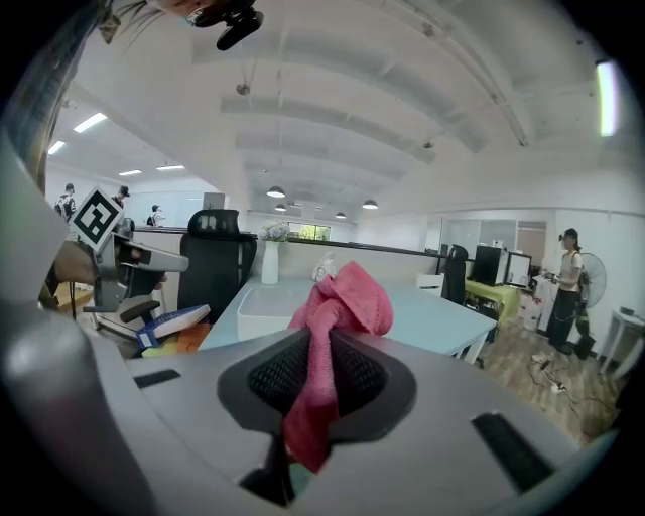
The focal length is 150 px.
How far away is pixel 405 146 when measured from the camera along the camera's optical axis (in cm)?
305.2

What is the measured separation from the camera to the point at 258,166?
13.519 feet

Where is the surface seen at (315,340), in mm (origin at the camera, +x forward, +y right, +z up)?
(96, -5, -60)

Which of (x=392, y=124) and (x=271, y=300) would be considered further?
(x=392, y=124)

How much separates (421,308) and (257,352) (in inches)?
33.15

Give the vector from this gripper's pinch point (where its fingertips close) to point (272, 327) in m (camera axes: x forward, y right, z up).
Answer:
(0.236, -0.118, -0.129)

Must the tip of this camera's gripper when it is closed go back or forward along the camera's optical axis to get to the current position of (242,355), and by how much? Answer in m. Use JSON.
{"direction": "back", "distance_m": 0.049}

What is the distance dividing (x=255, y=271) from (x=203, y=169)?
11.703ft

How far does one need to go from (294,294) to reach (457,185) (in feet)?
14.17

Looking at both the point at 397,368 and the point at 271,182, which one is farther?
the point at 271,182

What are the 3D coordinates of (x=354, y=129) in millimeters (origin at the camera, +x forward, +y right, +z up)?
(2836, 697, 2809)

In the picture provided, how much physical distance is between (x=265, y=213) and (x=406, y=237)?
533.9 centimetres

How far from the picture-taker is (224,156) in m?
3.09

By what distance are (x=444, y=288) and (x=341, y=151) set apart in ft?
12.97

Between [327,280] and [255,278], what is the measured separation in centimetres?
85.0

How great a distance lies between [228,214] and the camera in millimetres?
752

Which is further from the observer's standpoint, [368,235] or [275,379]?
[368,235]

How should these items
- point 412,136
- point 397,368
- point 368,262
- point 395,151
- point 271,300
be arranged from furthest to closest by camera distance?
point 395,151 > point 412,136 > point 368,262 > point 271,300 > point 397,368

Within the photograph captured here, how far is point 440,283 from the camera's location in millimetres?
1194

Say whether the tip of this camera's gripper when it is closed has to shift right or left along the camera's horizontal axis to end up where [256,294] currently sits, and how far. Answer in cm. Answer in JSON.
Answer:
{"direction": "left", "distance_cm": 21.7}

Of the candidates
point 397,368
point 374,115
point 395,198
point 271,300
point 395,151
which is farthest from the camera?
point 395,198

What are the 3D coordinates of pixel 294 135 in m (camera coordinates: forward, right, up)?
(3.104, -0.695, 2.863)

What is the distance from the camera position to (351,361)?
76 millimetres

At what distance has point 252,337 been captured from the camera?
0.33 meters

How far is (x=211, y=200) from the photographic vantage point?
411.5 cm

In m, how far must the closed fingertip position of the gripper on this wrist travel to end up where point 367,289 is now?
0.05

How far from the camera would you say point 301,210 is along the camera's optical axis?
6.08 meters
